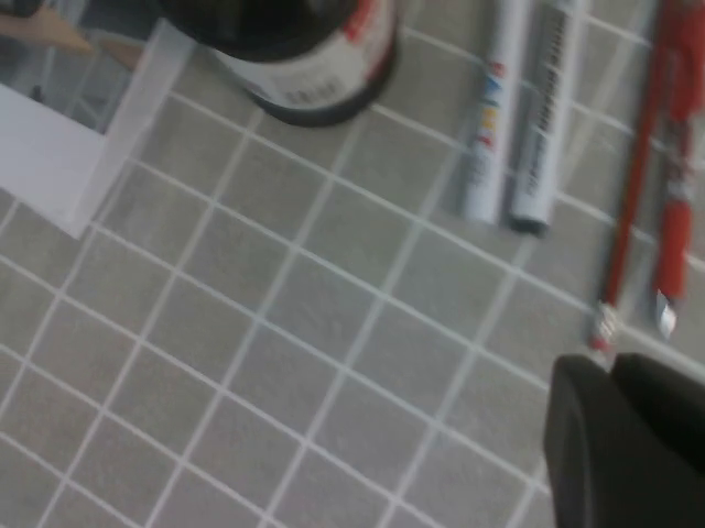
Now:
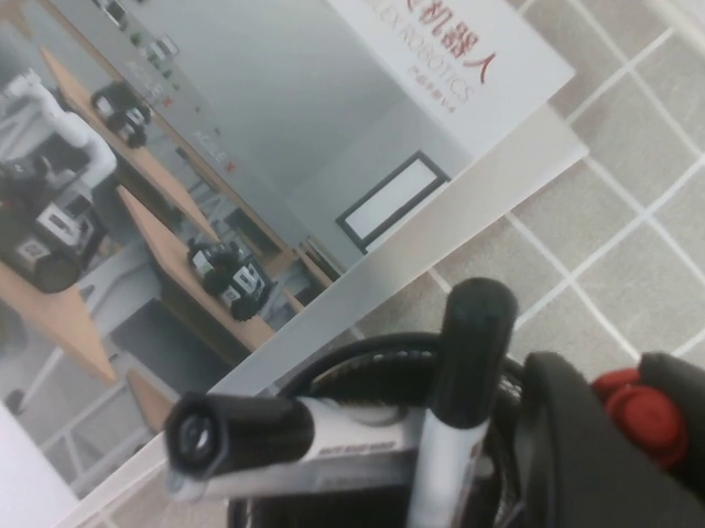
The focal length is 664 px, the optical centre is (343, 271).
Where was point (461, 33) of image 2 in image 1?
out of view
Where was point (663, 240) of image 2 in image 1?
out of view
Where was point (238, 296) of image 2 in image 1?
out of view
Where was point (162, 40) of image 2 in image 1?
out of view
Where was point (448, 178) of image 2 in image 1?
out of view
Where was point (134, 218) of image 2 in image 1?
out of view
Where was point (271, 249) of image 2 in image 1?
out of view
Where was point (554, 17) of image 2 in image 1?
out of view
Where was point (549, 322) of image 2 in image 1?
out of view
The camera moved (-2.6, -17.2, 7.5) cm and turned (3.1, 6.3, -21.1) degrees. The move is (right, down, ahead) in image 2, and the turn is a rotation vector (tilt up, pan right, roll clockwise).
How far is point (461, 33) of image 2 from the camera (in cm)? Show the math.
Match in image 1: out of view, so can't triangulate
Estimated depth: about 26.8 cm
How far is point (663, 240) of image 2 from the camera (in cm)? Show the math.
Match in image 1: out of view, so can't triangulate
Estimated depth: about 27.0 cm
